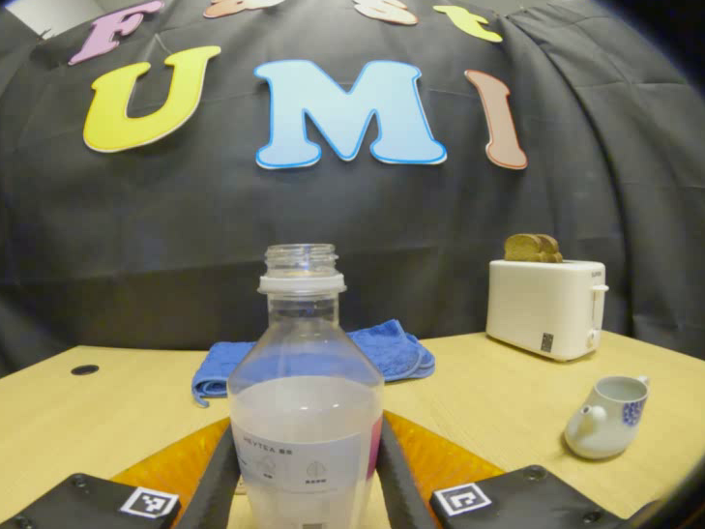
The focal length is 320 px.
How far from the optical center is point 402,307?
586 millimetres

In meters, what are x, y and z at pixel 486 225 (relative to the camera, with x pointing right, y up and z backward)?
(0.289, 0.095, -0.611)

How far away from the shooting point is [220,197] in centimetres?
51.7

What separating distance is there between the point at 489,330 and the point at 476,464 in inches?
21.78

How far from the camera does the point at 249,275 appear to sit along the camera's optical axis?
0.53m

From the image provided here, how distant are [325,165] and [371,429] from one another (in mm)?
529

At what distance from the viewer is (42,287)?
442 mm

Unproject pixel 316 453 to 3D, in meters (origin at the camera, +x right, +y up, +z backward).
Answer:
(-0.009, -0.072, -0.086)

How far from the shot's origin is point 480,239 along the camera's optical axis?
609mm

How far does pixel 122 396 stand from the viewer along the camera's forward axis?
1.031 feet

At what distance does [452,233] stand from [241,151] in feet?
1.46

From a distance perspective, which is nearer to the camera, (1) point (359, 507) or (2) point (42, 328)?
(1) point (359, 507)

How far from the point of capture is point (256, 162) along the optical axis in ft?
1.73

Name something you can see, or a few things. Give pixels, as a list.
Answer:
- water bottle (306, 413)
- table (18, 422)

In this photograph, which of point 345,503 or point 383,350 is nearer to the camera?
point 345,503

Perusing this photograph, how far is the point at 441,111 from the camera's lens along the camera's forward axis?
591 mm

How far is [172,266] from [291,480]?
0.53m
